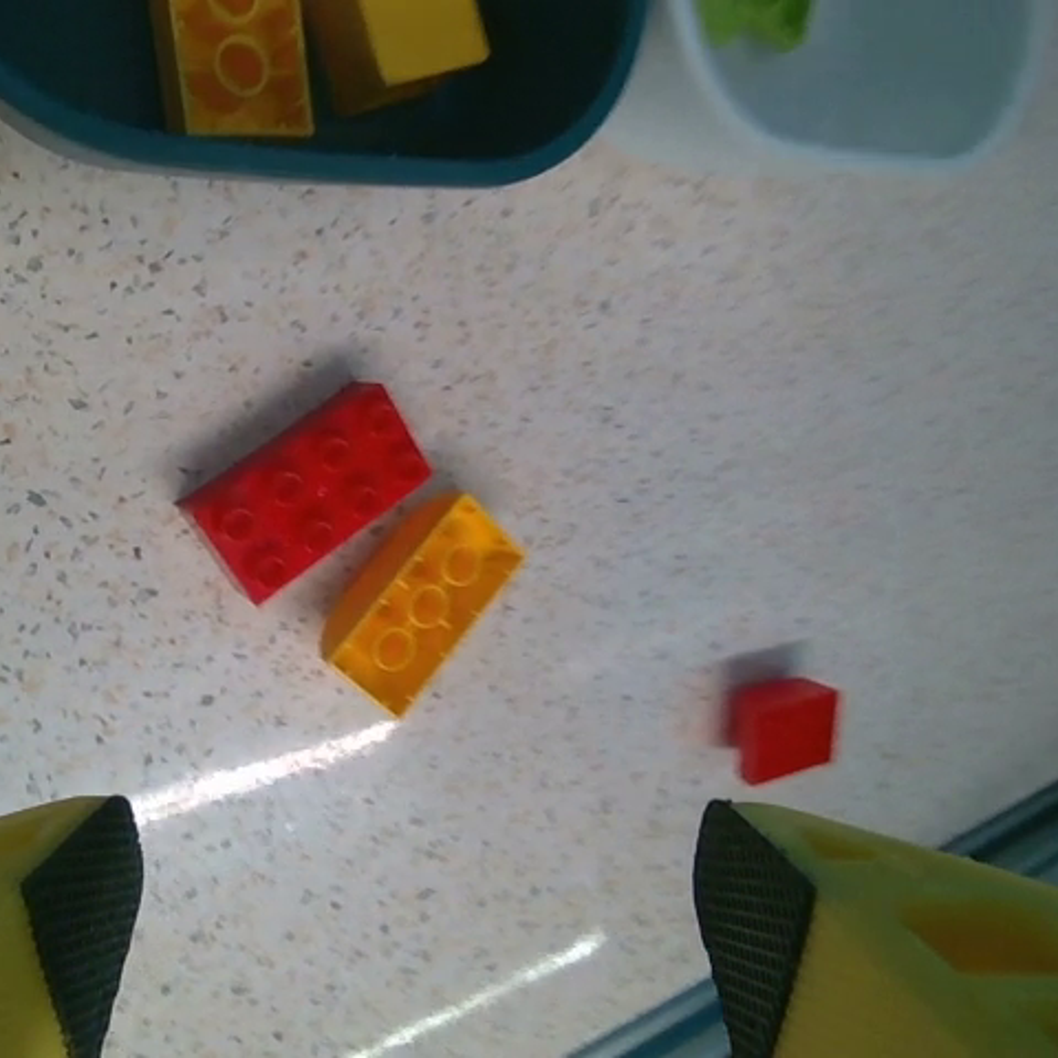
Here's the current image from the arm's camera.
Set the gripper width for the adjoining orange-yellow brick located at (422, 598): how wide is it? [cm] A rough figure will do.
4 centimetres wide.
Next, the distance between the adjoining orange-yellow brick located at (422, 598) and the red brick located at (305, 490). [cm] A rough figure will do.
Best guess: 5 centimetres.
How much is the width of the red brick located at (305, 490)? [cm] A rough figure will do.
Probably around 3 centimetres.
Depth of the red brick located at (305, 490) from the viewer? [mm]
229 millimetres from the camera.
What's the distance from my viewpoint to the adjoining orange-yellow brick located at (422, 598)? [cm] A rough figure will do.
About 25 centimetres.
